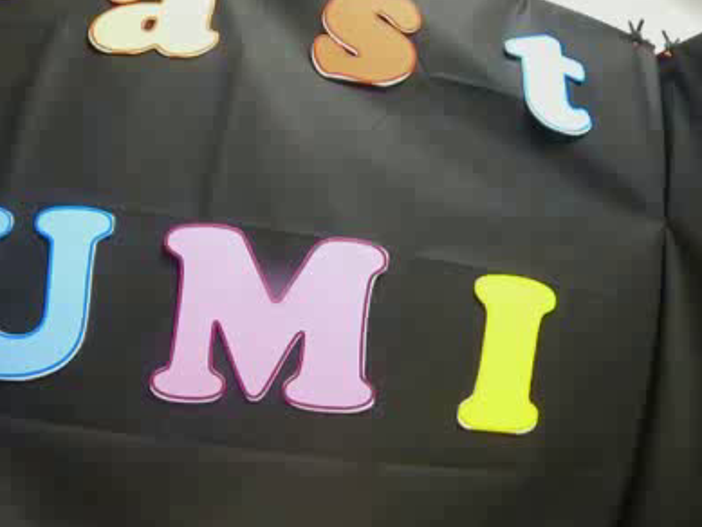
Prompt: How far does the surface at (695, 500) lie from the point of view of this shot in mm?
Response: around 886 millimeters

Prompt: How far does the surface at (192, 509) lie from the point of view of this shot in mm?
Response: around 831 millimeters

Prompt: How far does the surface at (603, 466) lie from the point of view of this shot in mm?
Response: around 1014 millimeters

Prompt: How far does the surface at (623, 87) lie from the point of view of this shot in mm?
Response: around 1188 millimeters

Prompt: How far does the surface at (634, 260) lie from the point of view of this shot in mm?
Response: around 1105 millimeters

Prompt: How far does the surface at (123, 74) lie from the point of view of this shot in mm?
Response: around 932 millimeters

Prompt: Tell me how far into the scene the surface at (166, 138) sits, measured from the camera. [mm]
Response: around 931 millimeters

